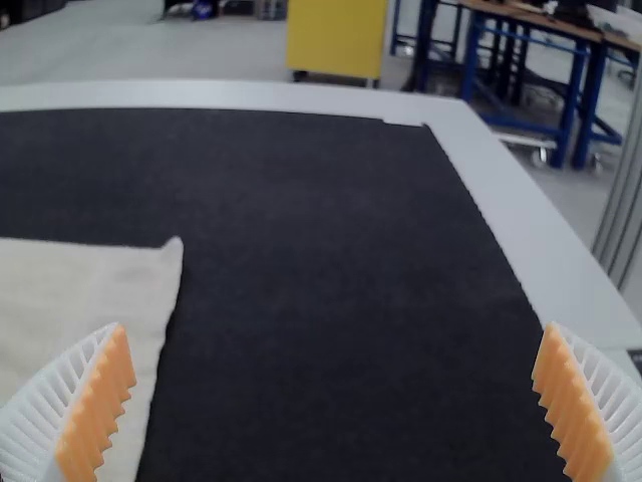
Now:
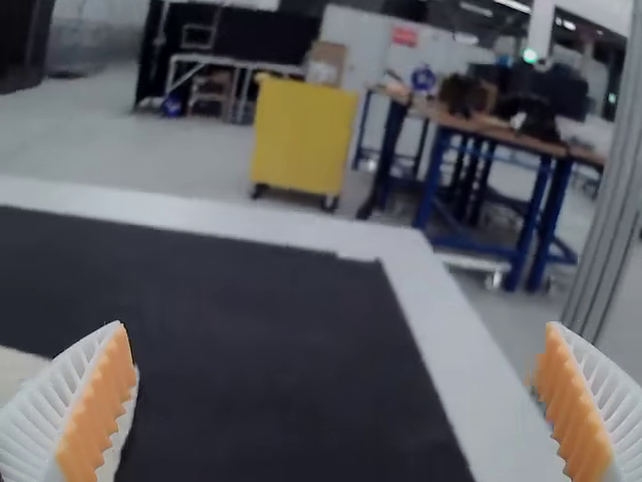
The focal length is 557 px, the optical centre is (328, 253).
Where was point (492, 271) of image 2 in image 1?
[537, 146]
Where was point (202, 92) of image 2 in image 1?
out of view
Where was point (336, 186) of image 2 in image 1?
[375, 69]
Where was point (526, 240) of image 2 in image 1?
[568, 120]
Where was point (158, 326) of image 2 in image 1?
[201, 198]
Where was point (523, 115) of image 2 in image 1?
[554, 3]
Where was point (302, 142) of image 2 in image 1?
[337, 29]
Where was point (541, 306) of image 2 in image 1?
[588, 183]
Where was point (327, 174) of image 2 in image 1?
[365, 59]
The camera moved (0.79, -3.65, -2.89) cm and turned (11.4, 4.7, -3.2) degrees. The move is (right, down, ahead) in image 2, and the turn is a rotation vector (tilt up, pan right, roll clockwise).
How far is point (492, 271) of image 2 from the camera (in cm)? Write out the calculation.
Same point in image 1: (537, 146)
Lens distortion: too large to triangulate
Depth: about 331.7 cm
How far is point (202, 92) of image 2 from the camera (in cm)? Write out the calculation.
Same point in image 1: out of view, so can't triangulate
Depth: about 633.0 cm
